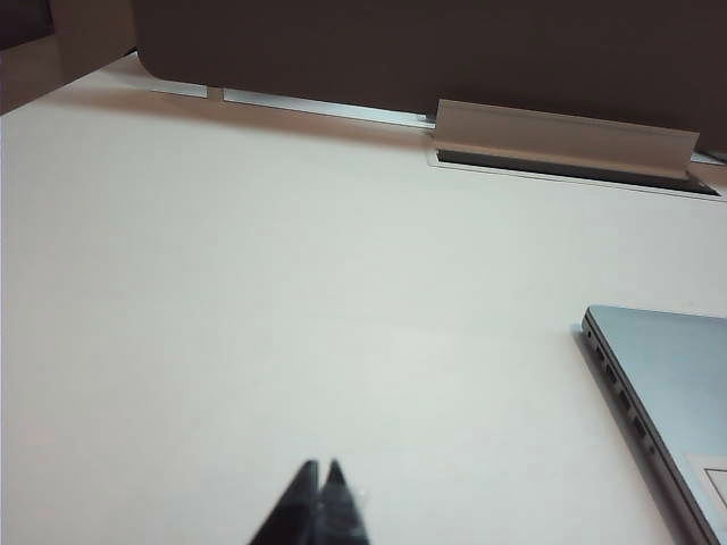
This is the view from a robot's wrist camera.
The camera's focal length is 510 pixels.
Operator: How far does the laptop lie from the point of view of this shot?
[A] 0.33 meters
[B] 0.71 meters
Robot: [A]
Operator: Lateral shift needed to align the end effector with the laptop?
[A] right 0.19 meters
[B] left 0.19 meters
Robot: [A]
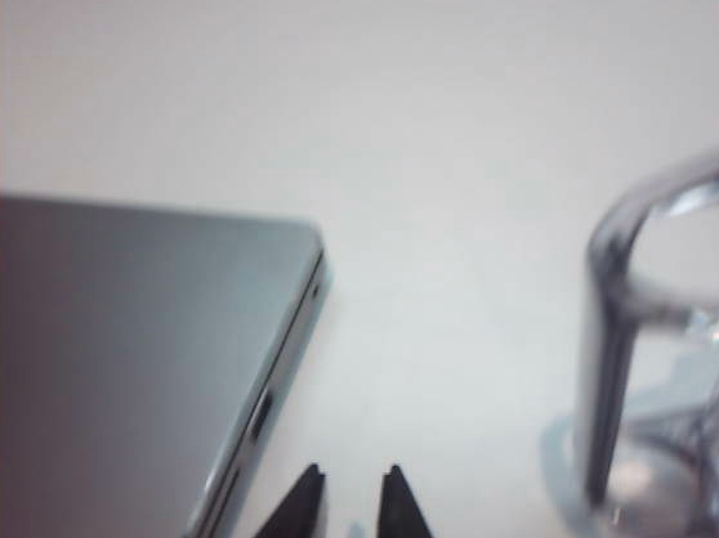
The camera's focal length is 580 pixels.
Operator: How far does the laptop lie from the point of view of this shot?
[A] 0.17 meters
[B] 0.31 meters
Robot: [A]
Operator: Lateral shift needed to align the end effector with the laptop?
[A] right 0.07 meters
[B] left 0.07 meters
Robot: [B]
